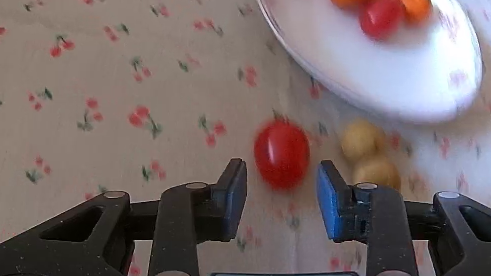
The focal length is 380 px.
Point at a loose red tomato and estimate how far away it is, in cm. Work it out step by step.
Pixel: (282, 152)
Edge pixels: (281, 117), (281, 190)
Apparent size = 190 - 117 = 73 px
Actual size ≈ 3.9 cm
Distance = focal length * actual size / apparent size = 380 * 3.9 / 73 = 20.3 cm
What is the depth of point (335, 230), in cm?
10.5
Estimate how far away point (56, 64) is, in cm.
18.6
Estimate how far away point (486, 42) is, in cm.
34.1
